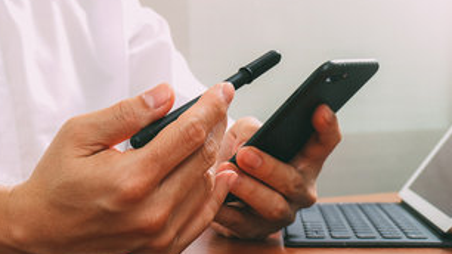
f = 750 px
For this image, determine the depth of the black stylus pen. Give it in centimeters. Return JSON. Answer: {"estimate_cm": 55.3}
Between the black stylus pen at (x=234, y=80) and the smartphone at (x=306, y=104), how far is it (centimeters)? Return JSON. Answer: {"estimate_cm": 5.7}
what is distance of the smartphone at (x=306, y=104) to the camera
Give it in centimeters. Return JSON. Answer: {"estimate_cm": 55.6}
